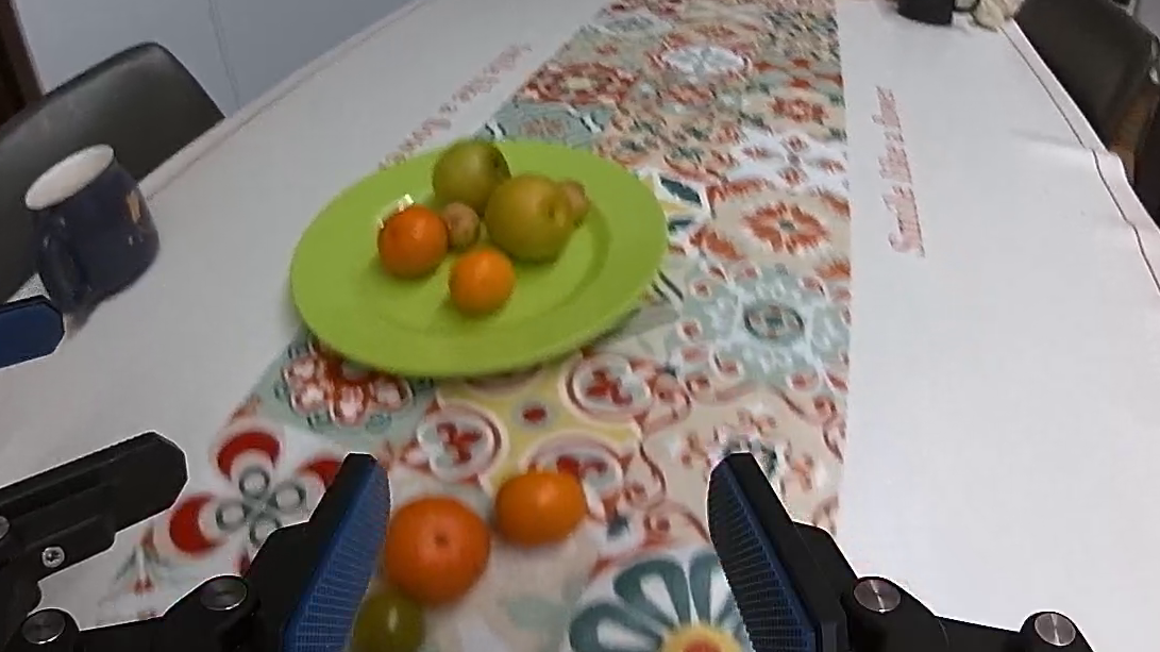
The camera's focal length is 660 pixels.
Prompt: If someone blew on the dark blue mug seen at (x=99, y=240) from the side facing the middle of the photo, which way would it drift in the image, right or left?
Response: left

Prompt: If the dark blue mug seen at (x=99, y=240) were nudged toward the picture's centre line, which way would it travel, right or left?
Response: right

Prompt: If a gripper carried one of them right in front of its camera, which would leave less of the scene visible, the dark blue mug seen at (x=99, y=240) or the smaller orange seen at (x=412, y=240)?
Response: the dark blue mug

Prompt: If this photo were flipped top-to-bottom, on which side would the green plate seen at (x=382, y=321) appear, right or left?
Response: left

